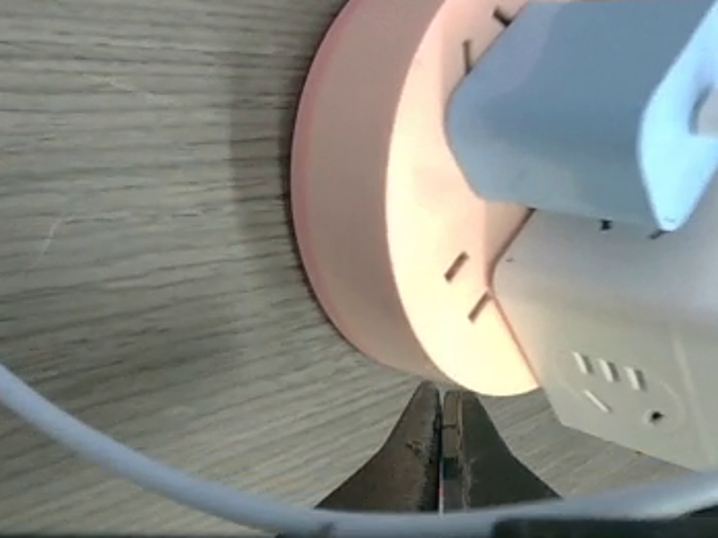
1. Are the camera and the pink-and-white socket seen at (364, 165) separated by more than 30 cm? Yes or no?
no
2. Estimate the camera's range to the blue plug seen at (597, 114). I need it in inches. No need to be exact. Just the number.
5
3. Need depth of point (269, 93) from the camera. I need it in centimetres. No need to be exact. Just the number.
16
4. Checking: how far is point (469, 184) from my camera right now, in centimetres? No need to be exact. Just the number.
16
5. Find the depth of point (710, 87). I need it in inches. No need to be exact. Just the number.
5
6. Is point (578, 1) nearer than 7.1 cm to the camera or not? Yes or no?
no
